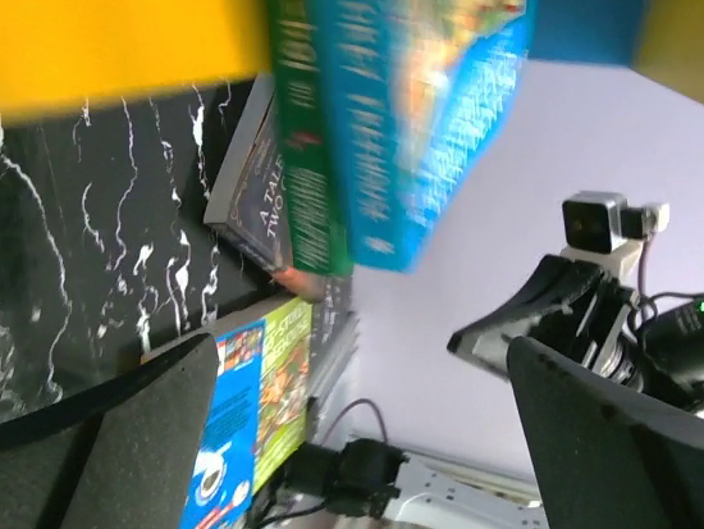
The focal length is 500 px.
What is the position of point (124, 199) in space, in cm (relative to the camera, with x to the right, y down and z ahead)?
(-14.0, -4.0, 31.2)

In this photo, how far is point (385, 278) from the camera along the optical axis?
845 millimetres

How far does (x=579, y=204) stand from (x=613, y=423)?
321 millimetres

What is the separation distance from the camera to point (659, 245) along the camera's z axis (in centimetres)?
68.6

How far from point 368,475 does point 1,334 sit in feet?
1.456

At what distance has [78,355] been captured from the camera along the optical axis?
0.297m

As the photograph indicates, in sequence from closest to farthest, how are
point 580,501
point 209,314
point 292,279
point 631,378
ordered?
1. point 580,501
2. point 631,378
3. point 209,314
4. point 292,279

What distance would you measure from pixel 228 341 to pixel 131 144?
0.177 metres

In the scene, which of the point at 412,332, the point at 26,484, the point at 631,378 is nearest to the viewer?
the point at 26,484

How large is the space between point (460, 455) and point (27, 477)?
3.273 feet

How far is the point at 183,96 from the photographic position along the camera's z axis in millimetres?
349

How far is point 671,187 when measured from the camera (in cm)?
64.8

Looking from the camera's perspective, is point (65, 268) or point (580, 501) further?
point (65, 268)

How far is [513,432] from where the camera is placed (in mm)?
905

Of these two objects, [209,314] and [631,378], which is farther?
[209,314]

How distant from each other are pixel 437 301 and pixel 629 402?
75.1cm

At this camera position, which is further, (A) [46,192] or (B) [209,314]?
(B) [209,314]

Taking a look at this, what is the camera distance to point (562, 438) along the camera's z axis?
0.105 metres

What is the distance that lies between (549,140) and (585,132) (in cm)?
4.6

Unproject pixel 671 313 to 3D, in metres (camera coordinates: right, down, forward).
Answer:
(0.244, 0.037, 0.369)

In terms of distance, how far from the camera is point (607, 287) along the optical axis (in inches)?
13.45

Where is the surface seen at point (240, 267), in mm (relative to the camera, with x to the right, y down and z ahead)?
(-104, 3, 470)

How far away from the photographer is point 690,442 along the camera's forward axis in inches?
2.59
